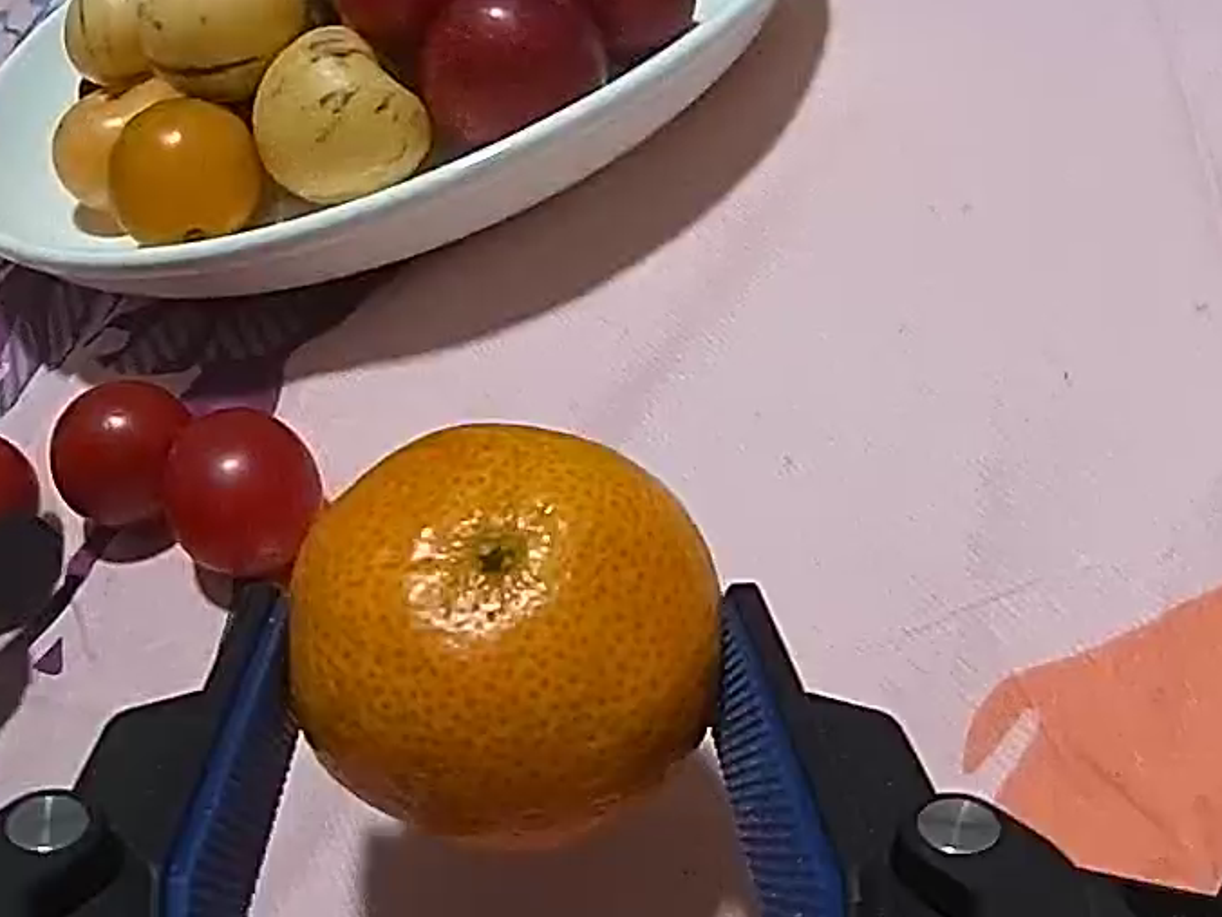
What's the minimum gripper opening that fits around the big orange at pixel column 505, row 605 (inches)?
The estimated width of the big orange at pixel column 505, row 605 is 1.7 inches.
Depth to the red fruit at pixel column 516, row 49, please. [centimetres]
The distance between the lens and the red fruit at pixel column 516, row 49 is 23.2 centimetres.
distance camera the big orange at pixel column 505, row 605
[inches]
Along the camera's viewing axis, the big orange at pixel column 505, row 605 is 4.1 inches out.
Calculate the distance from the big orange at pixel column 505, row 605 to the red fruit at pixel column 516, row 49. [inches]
The distance of the big orange at pixel column 505, row 605 from the red fruit at pixel column 516, row 49 is about 6.1 inches.
